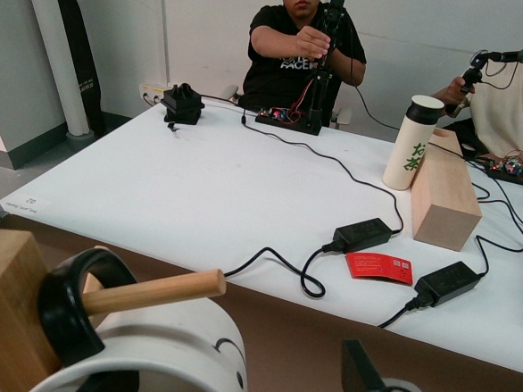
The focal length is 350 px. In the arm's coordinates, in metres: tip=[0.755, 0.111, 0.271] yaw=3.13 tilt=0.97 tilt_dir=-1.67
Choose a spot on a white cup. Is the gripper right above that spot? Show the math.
White cup: pixel (184, 346)
Spot straight below the gripper: (241, 351)
Gap right in the image ≈ -0.024 m
Gap up in the image ≈ -0.011 m
Image right, in the arm's axes = (cos(yaw), sin(yaw)) = (cos(3.13), sin(3.13)) = (-1.000, 0.012)
Image up, in the arm's axes = (-sin(yaw), cos(yaw)) = (-0.012, -1.000)
Move = gap right · image right + gap up · image up = -0.024 · (-1.000, 0.012) + (-0.011) · (-0.012, -1.000) = (0.024, 0.011) m
New position = tip + move = (0.755, 0.111) + (0.024, 0.011) = (0.779, 0.122) m
Length of the move = √(0.024² + 0.011²) = 0.026 m
Lined up (within 0.02 m)? 0.026 ≥ 0.02, so no
